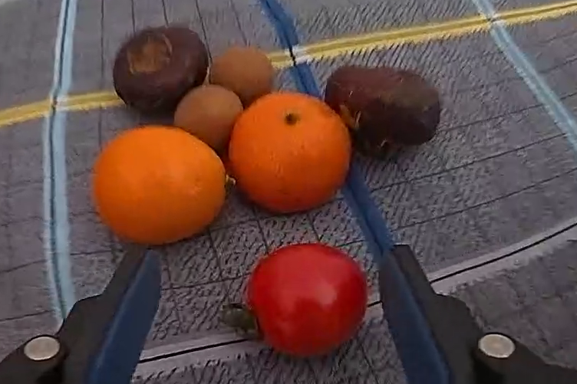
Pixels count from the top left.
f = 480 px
Q: Width of the red tomato located at (307, 296) please.
A: About 31 millimetres
